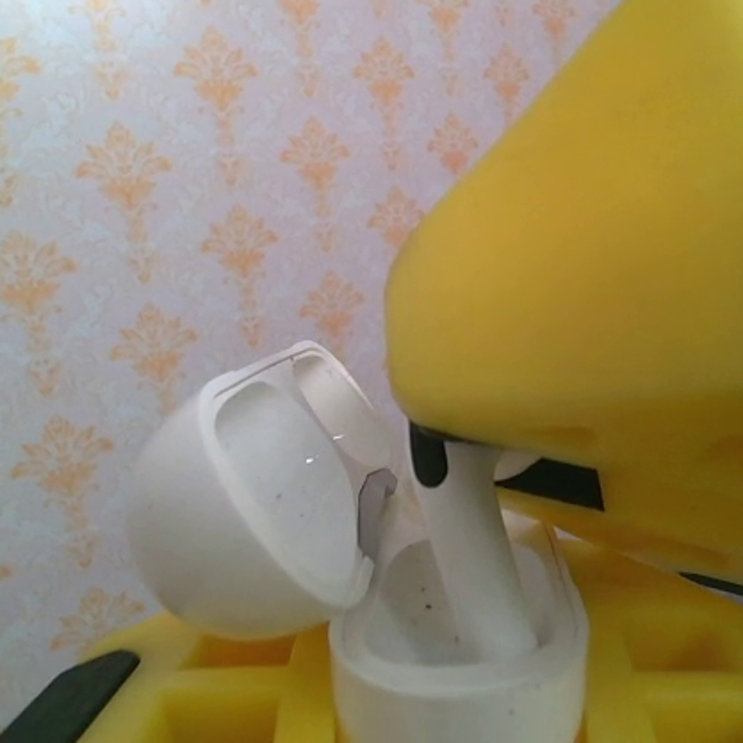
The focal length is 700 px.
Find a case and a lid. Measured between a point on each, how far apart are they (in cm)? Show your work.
Case: pixel (426, 692), depth ≈ 5.2 cm
Lid: pixel (257, 487), depth ≈ 5.5 cm
Difference across the image ≈ 2.0 cm
Depth difference = 5.5 - 5.2 = 0.3 cm
Total distance = sqrt(difference across the image^2 + depth difference^2) = sqrt(2.0^2 + 0.3^2) = 2.0 cm
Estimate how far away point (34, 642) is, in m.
0.458
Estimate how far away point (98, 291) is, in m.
0.460
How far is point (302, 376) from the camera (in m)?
0.085
